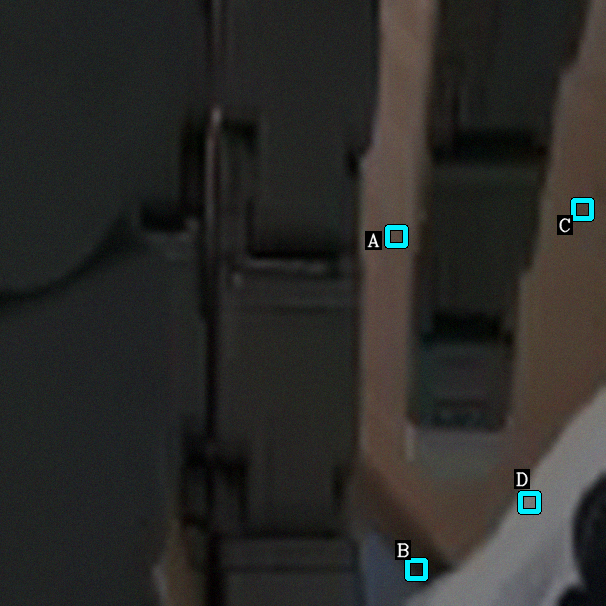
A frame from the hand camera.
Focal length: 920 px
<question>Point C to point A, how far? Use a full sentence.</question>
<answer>Going straight from point C to point A covers 1.7 ft.</answer>
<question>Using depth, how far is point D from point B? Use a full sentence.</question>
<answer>The 3D distance between point D and point B comes to 5.0 ft.</answer>
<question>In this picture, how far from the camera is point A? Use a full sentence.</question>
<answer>Point A has a depth from the camera of 8.4 ft.</answer>
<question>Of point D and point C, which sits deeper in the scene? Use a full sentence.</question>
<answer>Between point D and point C, the one lying at greater depth is point C.</answer>
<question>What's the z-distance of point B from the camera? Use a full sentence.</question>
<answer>Measured from the camera, point B is 8.0 ft away.</answer>
